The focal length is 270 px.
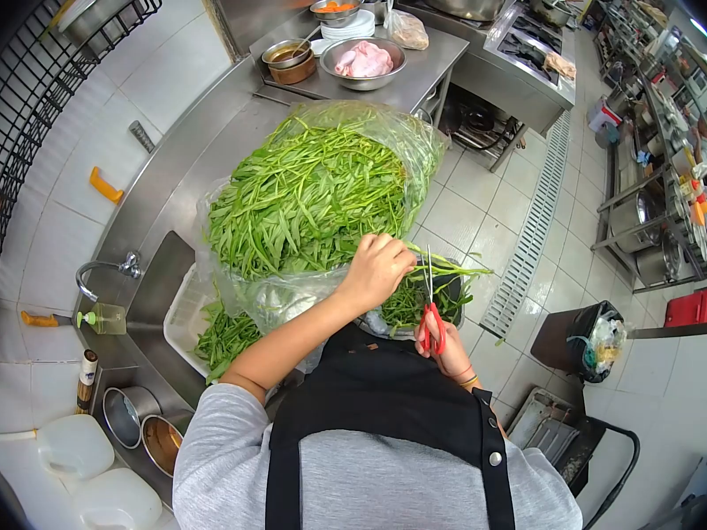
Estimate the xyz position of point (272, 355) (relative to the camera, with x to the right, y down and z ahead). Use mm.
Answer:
(-117, 130, 366)

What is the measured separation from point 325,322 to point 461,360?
0.21 m

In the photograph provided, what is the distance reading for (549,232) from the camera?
141.2cm

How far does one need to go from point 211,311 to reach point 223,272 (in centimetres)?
36.9

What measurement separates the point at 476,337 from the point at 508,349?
21.7 cm

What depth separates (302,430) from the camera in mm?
211

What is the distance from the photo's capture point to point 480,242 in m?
1.43

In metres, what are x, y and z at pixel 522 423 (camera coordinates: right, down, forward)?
(0.872, 0.827, 1.033)

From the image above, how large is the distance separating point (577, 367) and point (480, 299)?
0.66m

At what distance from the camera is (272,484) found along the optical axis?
0.523 feet

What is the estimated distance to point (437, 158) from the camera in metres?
0.59

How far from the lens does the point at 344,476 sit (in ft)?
0.56

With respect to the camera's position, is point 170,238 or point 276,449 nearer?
point 276,449

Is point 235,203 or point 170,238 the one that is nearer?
point 235,203

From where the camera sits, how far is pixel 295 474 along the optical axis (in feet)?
0.55

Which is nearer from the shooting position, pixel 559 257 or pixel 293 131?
pixel 293 131

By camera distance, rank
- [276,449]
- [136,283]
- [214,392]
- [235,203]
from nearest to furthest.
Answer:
[276,449] < [214,392] < [235,203] < [136,283]

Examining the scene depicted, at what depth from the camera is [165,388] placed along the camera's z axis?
56.2cm

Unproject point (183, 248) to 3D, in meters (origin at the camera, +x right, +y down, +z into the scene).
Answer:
(-0.533, -0.052, 0.730)

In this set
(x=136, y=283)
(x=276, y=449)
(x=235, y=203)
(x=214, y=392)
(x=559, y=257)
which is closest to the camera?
(x=276, y=449)

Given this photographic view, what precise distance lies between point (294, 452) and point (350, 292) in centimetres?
22.7

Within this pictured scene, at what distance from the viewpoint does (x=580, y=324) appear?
0.93 m

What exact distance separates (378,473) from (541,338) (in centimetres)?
148.8
